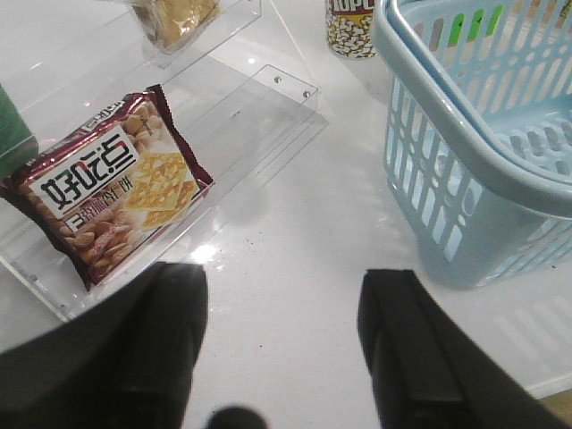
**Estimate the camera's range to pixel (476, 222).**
roughly 12 inches

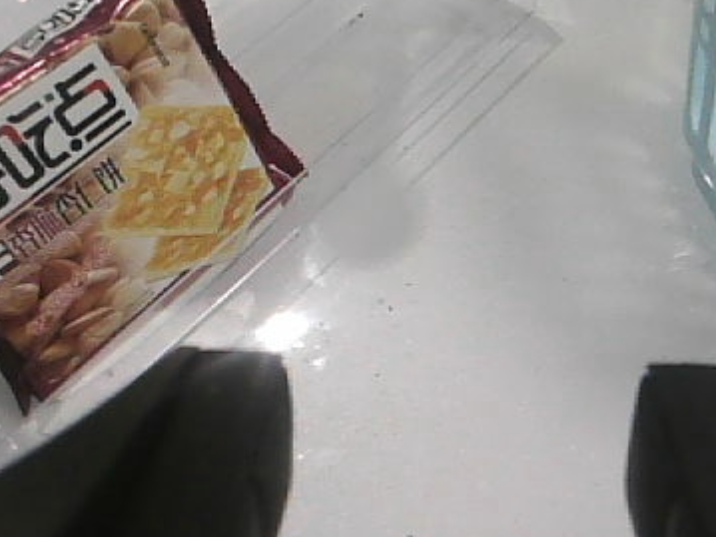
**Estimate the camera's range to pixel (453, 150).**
roughly 18 inches

